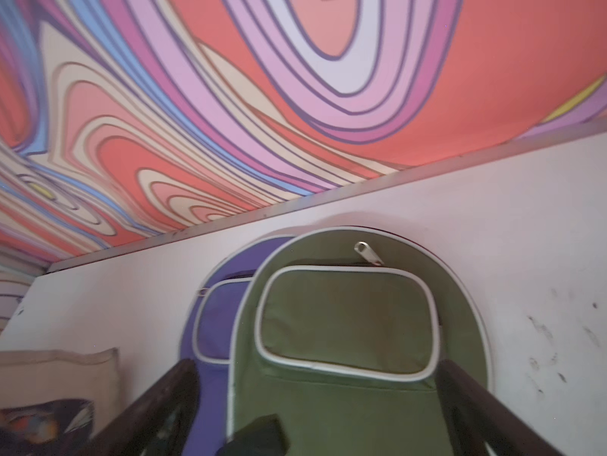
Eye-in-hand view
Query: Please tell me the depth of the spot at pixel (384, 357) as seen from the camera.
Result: 179 mm
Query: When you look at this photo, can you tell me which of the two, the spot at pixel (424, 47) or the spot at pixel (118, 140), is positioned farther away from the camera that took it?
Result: The spot at pixel (118, 140)
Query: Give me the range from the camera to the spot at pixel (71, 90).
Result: 281 mm
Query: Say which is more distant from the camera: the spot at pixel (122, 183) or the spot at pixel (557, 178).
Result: The spot at pixel (122, 183)
